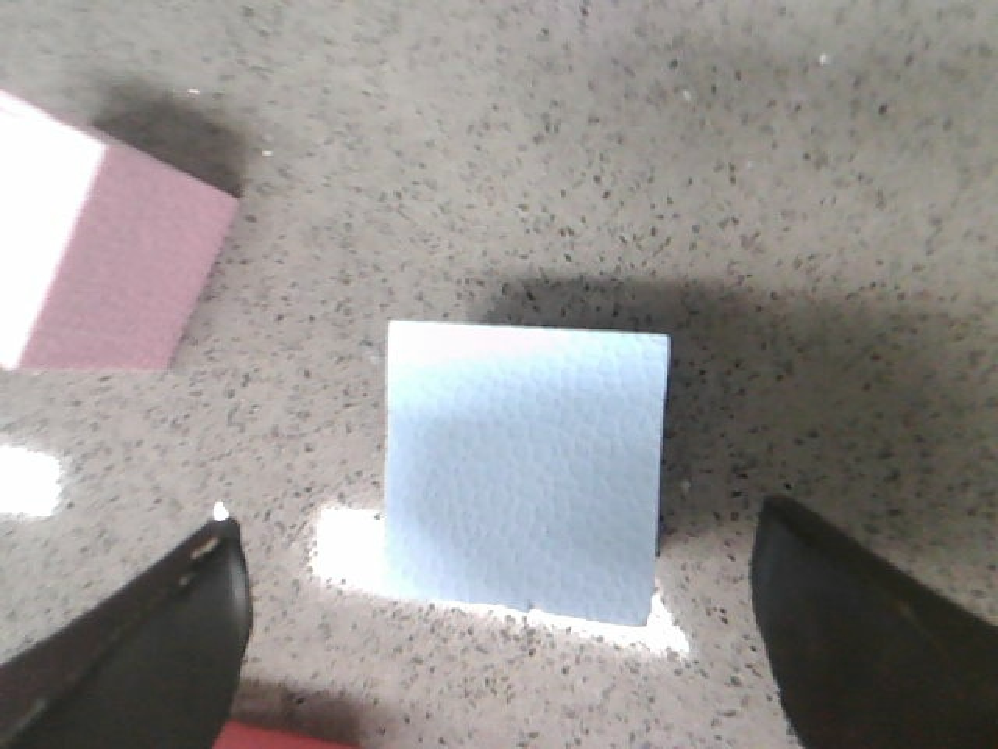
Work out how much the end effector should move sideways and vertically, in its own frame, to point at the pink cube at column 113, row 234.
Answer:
10.0 cm left, 3.1 cm up.
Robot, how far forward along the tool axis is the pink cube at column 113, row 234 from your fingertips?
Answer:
Around 9.6 cm.
